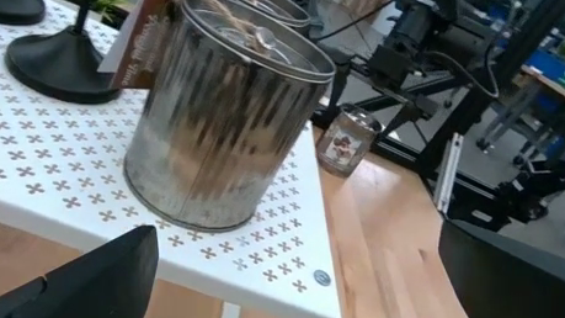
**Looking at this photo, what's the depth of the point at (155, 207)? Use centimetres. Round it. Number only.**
19

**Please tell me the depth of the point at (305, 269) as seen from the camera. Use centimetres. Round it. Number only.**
21

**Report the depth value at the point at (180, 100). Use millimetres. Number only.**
163

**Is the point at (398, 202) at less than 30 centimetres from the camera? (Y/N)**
N

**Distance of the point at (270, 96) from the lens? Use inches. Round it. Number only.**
6

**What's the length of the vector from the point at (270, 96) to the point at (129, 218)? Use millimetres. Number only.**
85

